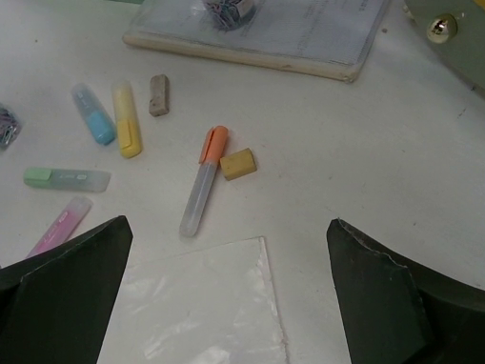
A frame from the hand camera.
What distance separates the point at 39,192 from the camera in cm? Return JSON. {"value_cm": 45.3}
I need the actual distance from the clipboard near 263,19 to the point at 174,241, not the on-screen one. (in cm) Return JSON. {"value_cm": 28.7}
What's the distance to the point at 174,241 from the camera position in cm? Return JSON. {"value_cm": 36.6}
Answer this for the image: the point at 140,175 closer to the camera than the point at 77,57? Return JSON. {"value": true}
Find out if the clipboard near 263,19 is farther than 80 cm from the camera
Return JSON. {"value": false}
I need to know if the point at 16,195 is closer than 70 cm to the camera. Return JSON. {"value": true}
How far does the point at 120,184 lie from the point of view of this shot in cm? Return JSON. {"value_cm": 41.8}
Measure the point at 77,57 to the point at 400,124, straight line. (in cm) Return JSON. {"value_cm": 45.5}
